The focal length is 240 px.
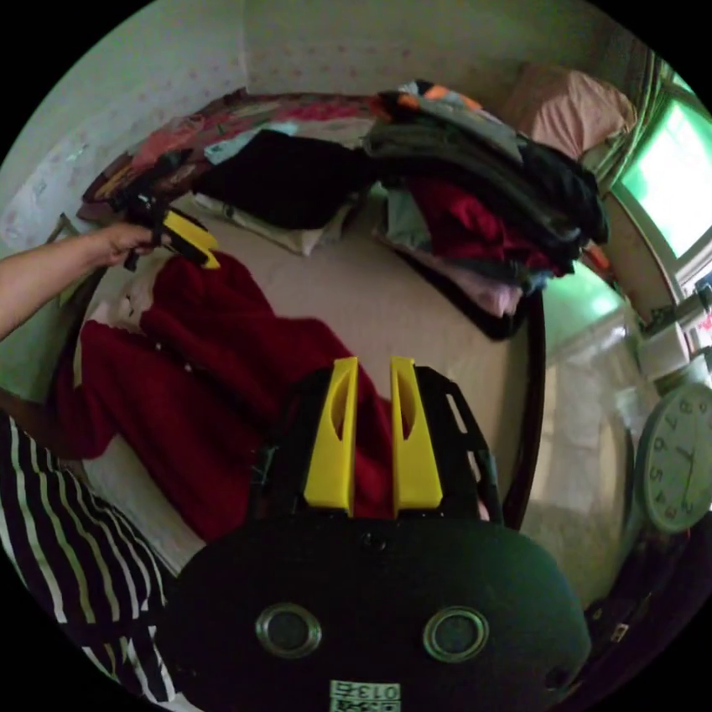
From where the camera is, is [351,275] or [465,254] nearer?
[465,254]

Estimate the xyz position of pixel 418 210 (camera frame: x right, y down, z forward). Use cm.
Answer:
(10.8, -26.3, 37.0)

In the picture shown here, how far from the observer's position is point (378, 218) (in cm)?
58.4

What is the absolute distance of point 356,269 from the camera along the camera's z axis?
1.690 ft

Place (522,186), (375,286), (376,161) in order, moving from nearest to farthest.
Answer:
(522,186)
(376,161)
(375,286)

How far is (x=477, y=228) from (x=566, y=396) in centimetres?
38.7

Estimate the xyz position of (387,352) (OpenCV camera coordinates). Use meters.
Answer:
(0.059, -0.007, 0.444)

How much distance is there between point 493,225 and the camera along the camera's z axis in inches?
12.09

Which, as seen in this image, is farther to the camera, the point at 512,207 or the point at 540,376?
the point at 540,376

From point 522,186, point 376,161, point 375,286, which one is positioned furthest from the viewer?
point 375,286

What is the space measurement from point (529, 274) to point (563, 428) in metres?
0.317

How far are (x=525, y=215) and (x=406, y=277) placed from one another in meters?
0.284

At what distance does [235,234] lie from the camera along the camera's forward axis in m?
0.549

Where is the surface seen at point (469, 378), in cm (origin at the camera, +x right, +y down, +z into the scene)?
(22.5, 4.4, 43.5)

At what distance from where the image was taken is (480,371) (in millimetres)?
442

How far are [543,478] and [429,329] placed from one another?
0.373 metres

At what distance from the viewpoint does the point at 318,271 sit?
0.508 m

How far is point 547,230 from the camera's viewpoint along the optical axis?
0.295 metres

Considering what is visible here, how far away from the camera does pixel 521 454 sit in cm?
36.8

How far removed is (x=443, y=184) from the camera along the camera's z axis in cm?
30.5

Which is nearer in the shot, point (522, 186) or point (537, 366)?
point (522, 186)

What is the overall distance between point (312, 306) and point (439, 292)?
0.933ft

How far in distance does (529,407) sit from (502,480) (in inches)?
6.21
